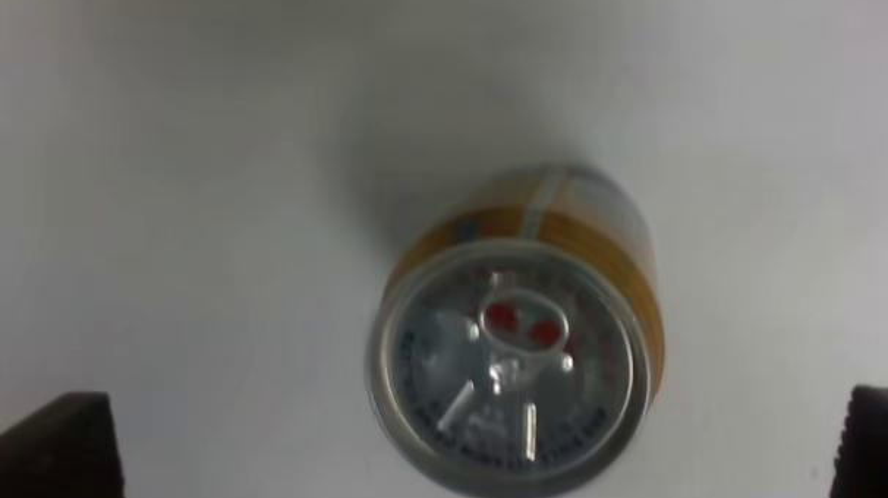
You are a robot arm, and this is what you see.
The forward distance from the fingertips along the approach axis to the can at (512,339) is 6.4 cm.
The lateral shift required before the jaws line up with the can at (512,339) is 0.5 cm right.
